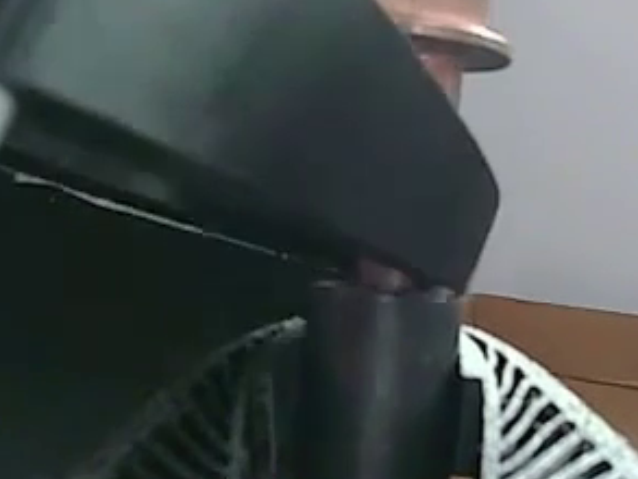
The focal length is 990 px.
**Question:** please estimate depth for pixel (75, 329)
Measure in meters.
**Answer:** About 0.631 m.

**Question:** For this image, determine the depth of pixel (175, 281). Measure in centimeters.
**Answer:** About 69.5 cm.

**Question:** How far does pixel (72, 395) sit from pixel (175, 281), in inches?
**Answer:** About 6.2 in.

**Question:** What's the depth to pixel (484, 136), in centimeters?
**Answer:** About 54.3 cm.

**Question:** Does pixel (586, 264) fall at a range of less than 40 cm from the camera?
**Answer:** No.

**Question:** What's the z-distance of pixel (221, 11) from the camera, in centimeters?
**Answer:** About 8.0 cm.

